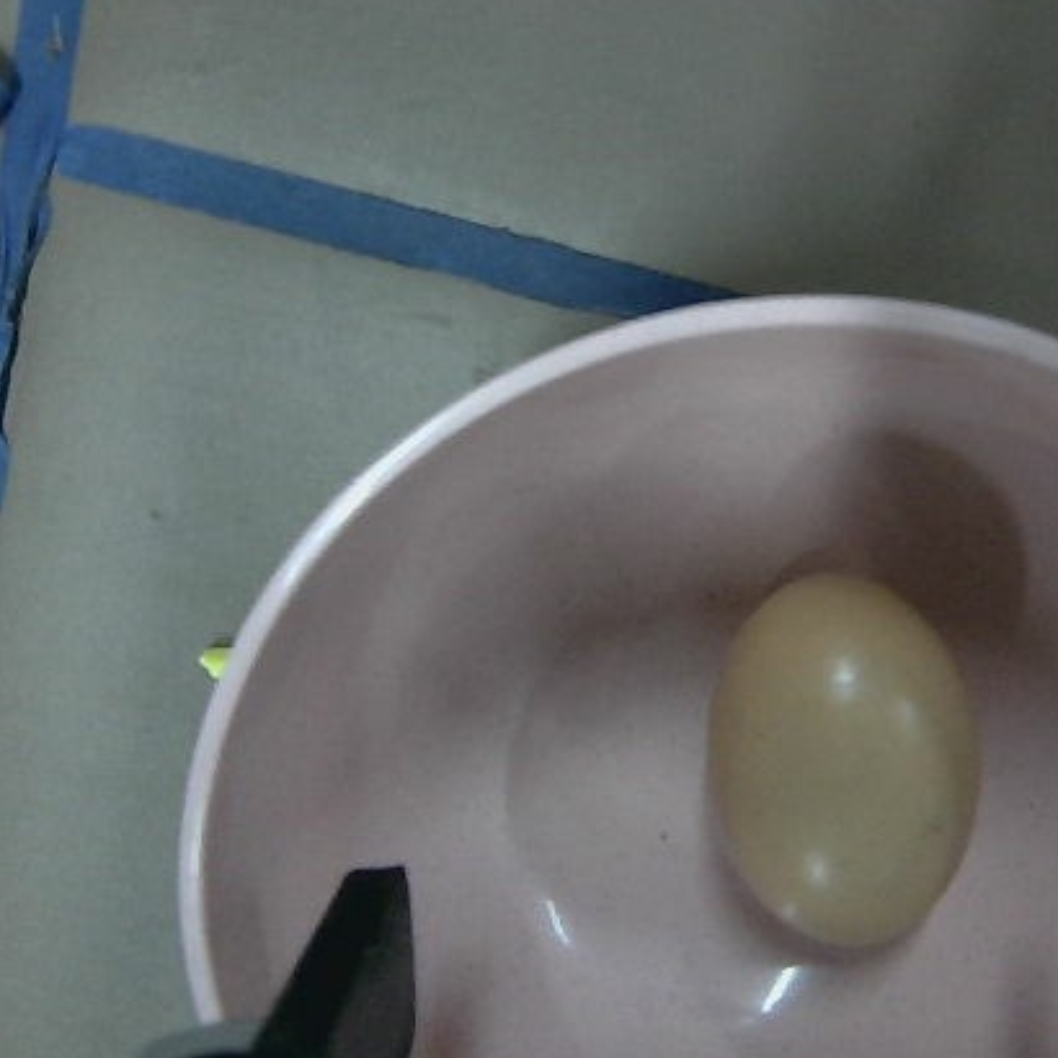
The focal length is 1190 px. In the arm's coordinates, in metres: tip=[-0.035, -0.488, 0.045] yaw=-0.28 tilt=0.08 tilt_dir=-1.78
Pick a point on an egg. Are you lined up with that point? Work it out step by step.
Egg: pixel (845, 747)
Spot straight below the gripper: (744, 811)
Gap right in the image ≈ 0.015 m
Gap up in the image ≈ 0.012 m
Image right, in the arm's axes = (cos(yaw), sin(yaw)) = (cos(-0.28), sin(-0.28)) = (0.961, -0.276)
Image up, in the arm's axes = (-sin(yaw), cos(yaw)) = (0.276, 0.961)
Move = gap right × image right + gap up × image up = 0.015 × (0.961, -0.276) + 0.012 × (0.276, 0.961) = (0.018, 0.007) m
Target = tip + move = (-0.035, -0.488) + (0.018, 0.007) = (-0.017, -0.481) m
Distance to move = √(0.018² + 0.007²) = 0.019 m
Lined up (within 0.02 m)? 0.019 < 0.02, so yes
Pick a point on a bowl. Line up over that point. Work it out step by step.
Bowl: pixel (465, 690)
Spot straight below the gripper: (744, 811)
Gap right in the image ≈ -0.044 m
Gap up in the image ≈ 0.013 m
Image right, in the arm's axes = (cos(yaw), sin(yaw)) = (cos(-0.28), sin(-0.28)) = (0.961, -0.276)
Image up, in the arm's axes = (-sin(yaw), cos(yaw)) = (0.276, 0.961)
Move = gap right × image right + gap up × image up = -0.044 × (0.961, -0.276) + 0.013 × (0.276, 0.961) = (-0.039, 0.025) m
Target = tip + move = (-0.035, -0.488) + (-0.039, 0.025) = (-0.074, -0.463) m
Distance to move = √((-0.039)² + 0.025²) = 0.046 m
Lined up before moving (within 0.02 m)? 0.046 ≥ 0.02, so no
